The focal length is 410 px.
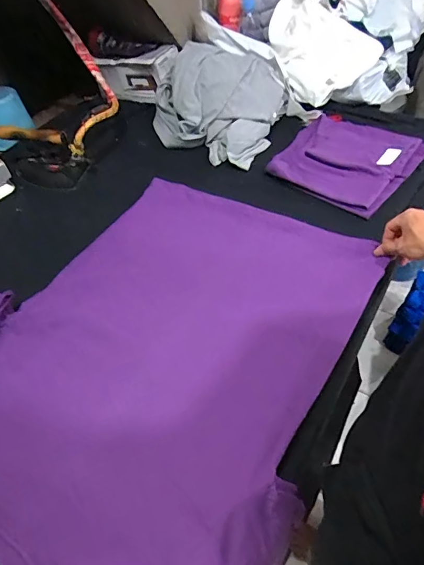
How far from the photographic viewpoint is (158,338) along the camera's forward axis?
718 millimetres

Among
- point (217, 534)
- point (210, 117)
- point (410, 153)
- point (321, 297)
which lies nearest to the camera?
point (217, 534)

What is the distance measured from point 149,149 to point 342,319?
68.1 cm

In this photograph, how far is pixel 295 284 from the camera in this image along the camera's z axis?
757mm

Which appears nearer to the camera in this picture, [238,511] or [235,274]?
[238,511]

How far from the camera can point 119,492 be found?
557 mm

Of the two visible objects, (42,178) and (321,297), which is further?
(42,178)

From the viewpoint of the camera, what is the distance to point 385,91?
1086mm

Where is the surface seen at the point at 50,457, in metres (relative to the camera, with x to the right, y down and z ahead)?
(-0.243, 0.266, 0.606)

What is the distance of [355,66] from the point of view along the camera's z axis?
1.019 m

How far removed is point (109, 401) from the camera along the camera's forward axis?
25.84 inches

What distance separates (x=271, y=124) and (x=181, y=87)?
0.235m

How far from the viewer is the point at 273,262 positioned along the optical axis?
78.5 centimetres

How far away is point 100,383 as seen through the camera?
2.205 feet

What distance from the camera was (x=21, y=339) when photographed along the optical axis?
27.26 inches

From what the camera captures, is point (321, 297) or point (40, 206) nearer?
point (321, 297)

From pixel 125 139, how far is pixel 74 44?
253 mm

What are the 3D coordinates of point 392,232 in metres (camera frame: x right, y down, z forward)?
(0.320, -0.087, 0.724)

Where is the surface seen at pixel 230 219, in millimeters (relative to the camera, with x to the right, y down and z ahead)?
(40, -127, 847)

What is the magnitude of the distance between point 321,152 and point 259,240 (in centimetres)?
30.7

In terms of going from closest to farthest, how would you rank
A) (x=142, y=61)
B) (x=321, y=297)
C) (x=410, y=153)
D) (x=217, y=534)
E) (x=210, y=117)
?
(x=217, y=534) < (x=321, y=297) < (x=410, y=153) < (x=210, y=117) < (x=142, y=61)

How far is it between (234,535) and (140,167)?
2.837 feet

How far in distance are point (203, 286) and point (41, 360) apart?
0.308 meters
